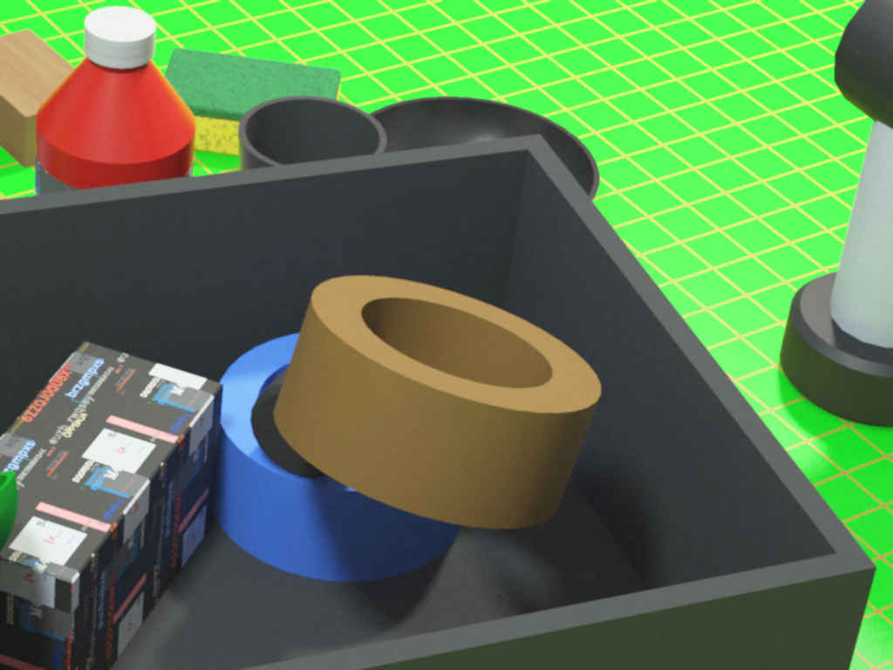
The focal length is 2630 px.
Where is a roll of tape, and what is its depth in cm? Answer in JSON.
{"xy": [429, 413], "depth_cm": 93.7}
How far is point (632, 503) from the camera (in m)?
1.10
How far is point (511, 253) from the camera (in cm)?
118.1
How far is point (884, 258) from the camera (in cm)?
118.1
